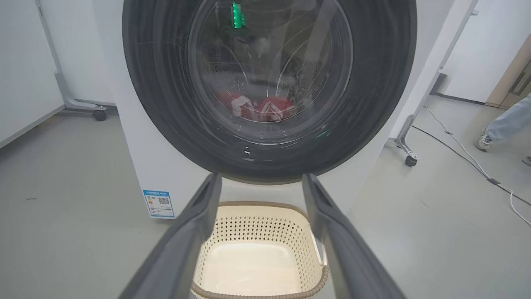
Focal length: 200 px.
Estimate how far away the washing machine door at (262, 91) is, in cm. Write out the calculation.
Real size ≈ 45.4 cm
Endpoints: (136, 91), (402, 91)
Size in pixels = 402 − 136 = 266 px
Depth = focal length × real size ÷ size in pixels = 200 × 45.4 ÷ 266 = 34.1 cm
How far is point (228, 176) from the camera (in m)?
0.446
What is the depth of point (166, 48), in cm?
32.7
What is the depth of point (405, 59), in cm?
31.0
